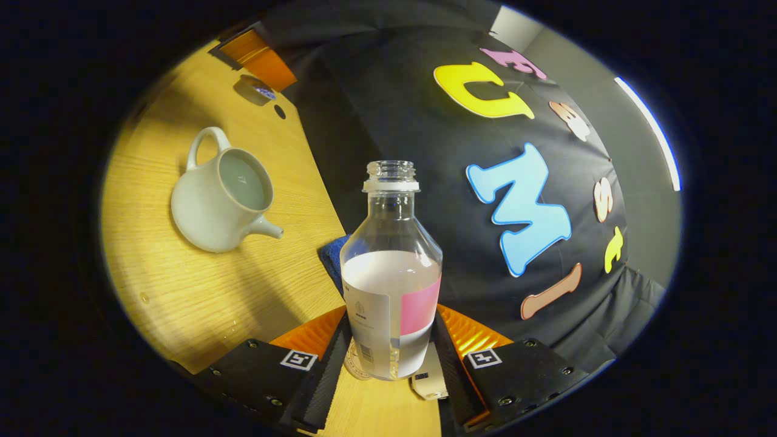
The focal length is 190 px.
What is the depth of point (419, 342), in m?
0.102
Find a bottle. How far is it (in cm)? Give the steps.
Location: (390, 252)
Endpoints: (341, 270), (441, 270)
Size in pixels = 441 - 341 = 100 px
Real size ~ 5.2 cm
Depth = focal length * real size / size in pixels = 190 * 5.2 / 100 = 9.9 cm
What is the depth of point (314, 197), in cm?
41.1
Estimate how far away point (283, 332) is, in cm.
14.2
